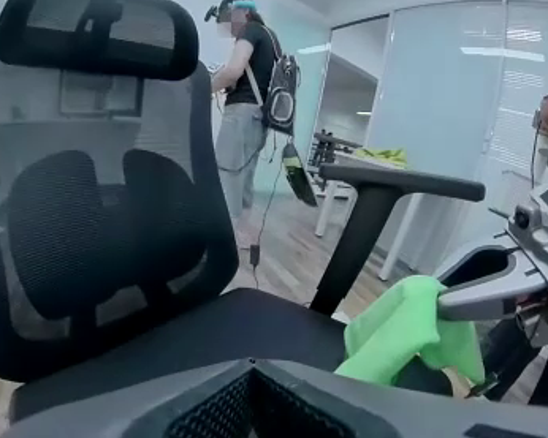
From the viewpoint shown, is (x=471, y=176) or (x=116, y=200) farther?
(x=471, y=176)

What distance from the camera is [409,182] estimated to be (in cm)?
32.9

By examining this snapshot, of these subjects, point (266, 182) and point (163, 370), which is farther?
point (266, 182)

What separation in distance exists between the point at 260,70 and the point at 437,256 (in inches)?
78.90

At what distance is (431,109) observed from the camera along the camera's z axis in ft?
6.299

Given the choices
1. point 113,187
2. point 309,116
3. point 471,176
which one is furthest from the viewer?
point 309,116

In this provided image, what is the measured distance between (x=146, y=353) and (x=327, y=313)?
325 millimetres

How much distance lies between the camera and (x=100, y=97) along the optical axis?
1.084ft

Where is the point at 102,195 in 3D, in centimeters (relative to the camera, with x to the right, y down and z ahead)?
(-24.2, -3.9, 29.5)

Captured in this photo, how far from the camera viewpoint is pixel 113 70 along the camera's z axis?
13.89 inches

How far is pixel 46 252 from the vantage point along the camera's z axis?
22.6 centimetres

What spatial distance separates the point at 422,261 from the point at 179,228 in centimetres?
226.5

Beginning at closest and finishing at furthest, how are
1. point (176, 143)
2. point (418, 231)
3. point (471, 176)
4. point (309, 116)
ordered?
point (176, 143) < point (471, 176) < point (418, 231) < point (309, 116)

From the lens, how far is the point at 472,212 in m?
1.678

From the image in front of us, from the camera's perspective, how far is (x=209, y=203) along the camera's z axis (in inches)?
17.16

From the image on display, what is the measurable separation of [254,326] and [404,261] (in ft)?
7.232

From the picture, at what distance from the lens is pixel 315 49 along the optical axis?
2.780 meters

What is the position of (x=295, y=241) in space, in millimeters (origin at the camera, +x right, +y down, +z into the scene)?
(181, 185, 2010)

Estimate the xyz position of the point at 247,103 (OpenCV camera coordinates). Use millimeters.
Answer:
(-127, -594, 1178)

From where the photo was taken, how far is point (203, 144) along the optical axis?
17.74 inches

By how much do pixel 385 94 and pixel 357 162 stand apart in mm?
1078

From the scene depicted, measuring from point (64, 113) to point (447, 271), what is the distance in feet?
1.763

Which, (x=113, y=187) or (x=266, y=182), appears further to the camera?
(x=266, y=182)
